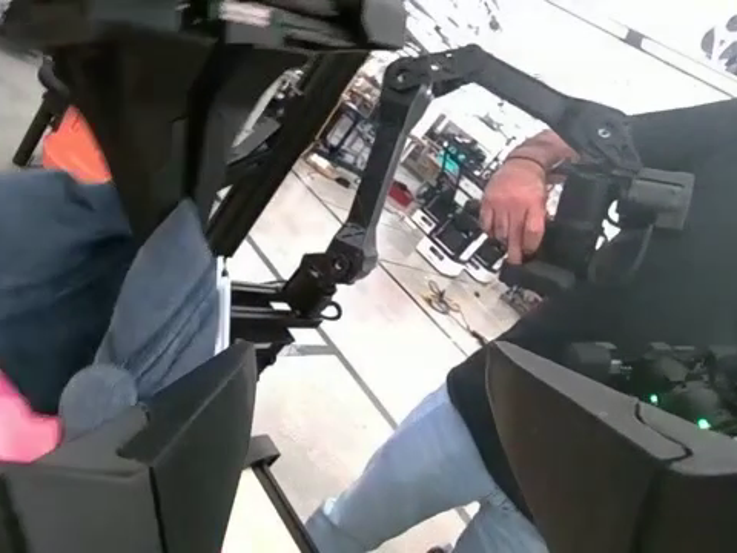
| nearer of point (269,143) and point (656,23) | Point (269,143). |
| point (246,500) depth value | 44 cm. |
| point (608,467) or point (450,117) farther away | Point (450,117). |
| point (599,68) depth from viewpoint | 376 cm. |
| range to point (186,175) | 15 cm. |
